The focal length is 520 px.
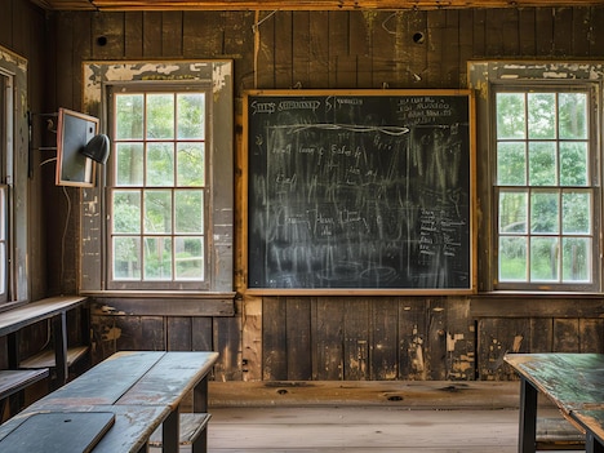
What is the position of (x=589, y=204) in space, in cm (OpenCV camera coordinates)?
(210, -16, 367)

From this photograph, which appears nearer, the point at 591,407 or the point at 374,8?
the point at 591,407

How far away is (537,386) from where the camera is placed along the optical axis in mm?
2260

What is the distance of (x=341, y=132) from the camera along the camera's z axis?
3778 mm

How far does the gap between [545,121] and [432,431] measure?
7.64 ft

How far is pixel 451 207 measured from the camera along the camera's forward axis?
369cm

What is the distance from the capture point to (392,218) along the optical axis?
12.3ft

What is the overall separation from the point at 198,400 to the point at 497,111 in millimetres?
2811

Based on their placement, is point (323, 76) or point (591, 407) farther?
point (323, 76)

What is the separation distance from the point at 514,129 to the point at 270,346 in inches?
94.4

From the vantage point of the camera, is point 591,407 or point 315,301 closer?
point 591,407

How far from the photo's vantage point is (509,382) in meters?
3.70

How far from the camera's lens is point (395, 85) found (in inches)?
148

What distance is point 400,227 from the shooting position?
12.3 ft

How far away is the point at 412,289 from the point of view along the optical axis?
371 centimetres

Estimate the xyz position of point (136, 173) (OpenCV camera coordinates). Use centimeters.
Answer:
(-122, -39, 396)

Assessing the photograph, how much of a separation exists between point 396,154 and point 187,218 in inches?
63.4

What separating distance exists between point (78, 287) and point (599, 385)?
344 cm

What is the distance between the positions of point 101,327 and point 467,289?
8.86 feet

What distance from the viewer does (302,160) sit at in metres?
3.80

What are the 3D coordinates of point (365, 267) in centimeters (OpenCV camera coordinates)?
(47, 30, 376)
